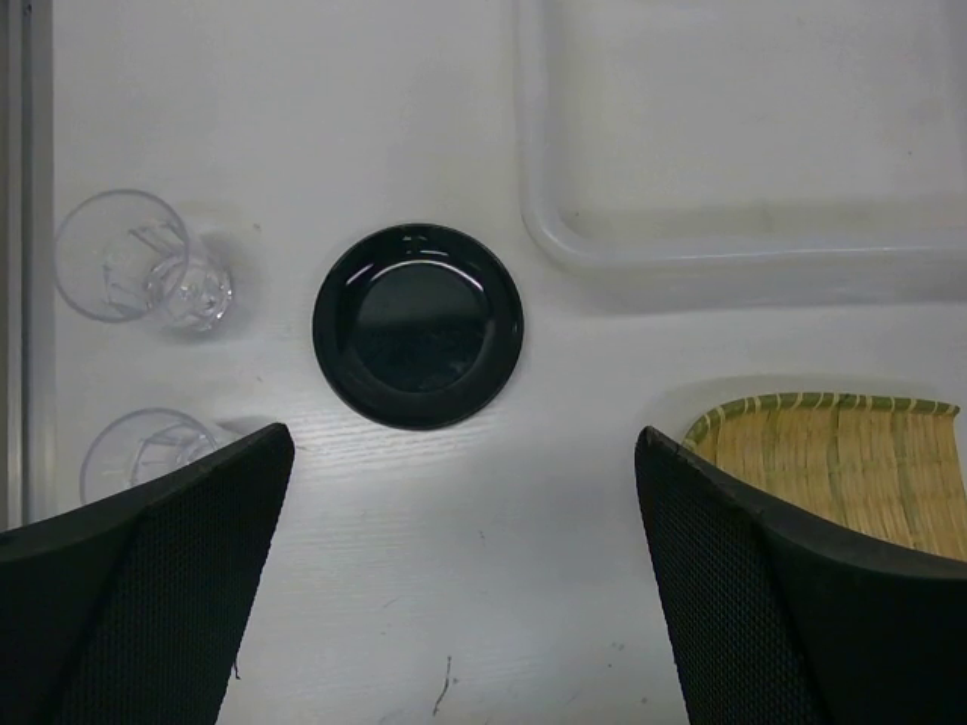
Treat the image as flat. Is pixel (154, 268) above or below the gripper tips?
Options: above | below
above
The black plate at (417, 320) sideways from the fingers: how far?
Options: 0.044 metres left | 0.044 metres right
0.044 metres left
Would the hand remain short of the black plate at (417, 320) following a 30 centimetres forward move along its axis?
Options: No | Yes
No
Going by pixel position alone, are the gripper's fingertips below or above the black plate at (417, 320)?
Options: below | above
below
